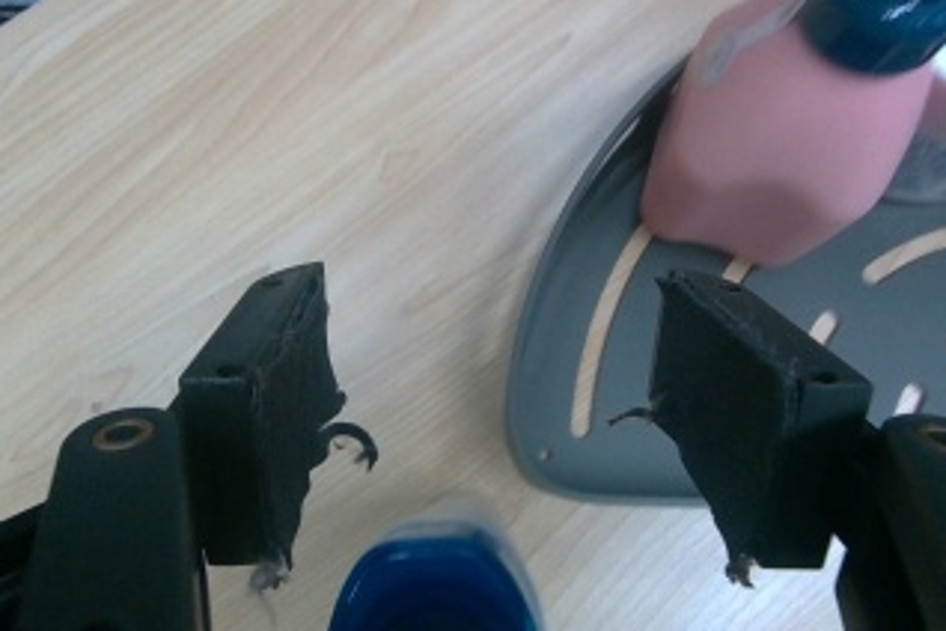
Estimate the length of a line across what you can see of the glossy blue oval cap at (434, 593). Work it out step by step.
Actual span ≈ 2.6 cm
Opposite edges: (340, 593), (522, 593)
Apparent span = 522 − 340 = 182 px
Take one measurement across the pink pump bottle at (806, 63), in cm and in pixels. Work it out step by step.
Actual span ≈ 6.4 cm
Opposite edges: (726, 15), (915, 128)
Apparent span = √((915 − 726)² + (128 − 15)²) = 220 px
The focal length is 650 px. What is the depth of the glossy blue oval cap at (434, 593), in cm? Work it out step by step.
Depth = focal length × actual span ÷ apparent span = 650 × 2.6 ÷ 182 = 9.3 cm
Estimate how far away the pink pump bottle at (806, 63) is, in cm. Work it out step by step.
Depth = focal length × actual span ÷ apparent span = 650 × 6.4 ÷ 220 = 18.9 cm
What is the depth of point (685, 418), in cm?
9.6
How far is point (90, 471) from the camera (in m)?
0.064
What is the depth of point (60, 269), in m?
0.291
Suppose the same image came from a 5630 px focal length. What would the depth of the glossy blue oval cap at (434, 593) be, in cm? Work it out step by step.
Depth = focal length × actual span ÷ apparent span = 5630 × 2.6 ÷ 182 = 80.4 cm
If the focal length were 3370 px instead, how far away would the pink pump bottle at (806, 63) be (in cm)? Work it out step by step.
Depth = focal length × actual span ÷ apparent span = 3370 × 6.4 ÷ 220 = 98.0 cm
